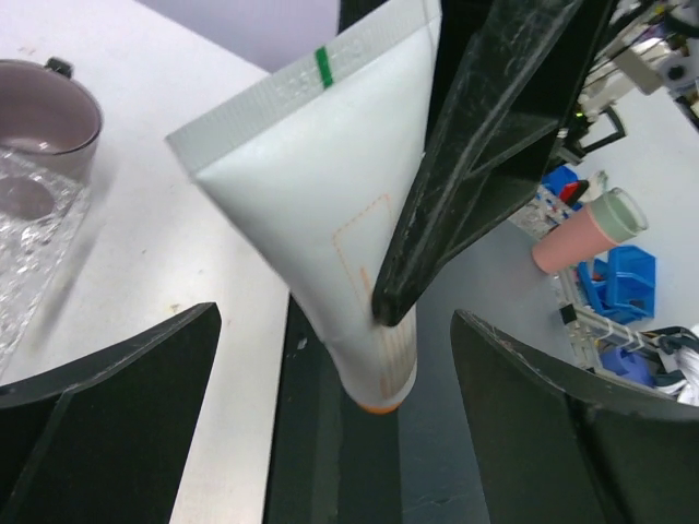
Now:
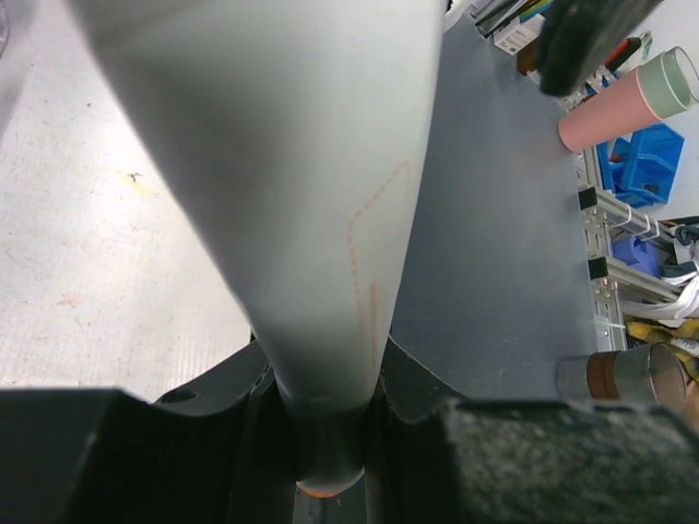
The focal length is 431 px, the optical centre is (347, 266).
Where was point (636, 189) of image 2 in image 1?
[622, 305]
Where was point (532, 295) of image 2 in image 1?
hidden
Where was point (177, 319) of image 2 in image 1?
[206, 432]
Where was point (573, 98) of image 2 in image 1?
[541, 229]
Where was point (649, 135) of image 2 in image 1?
[623, 256]
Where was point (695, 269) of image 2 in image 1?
[683, 377]
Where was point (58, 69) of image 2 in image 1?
[123, 226]
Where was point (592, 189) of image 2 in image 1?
[570, 305]
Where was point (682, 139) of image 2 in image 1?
[653, 258]
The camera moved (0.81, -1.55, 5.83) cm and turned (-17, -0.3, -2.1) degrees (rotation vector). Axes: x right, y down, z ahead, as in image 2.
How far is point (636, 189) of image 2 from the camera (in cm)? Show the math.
In image 1: (622, 305)
Lens distortion: small
Without the rotation = (622, 305) rotated by (17, 0.3, 2.1) degrees = (630, 186)
Parallax in x = 630 - 636 = -6 px, too small to triangulate
Depth ≈ 193.7 cm
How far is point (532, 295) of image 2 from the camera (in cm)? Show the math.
In image 1: hidden, so can't triangulate
Depth ≈ 55.5 cm
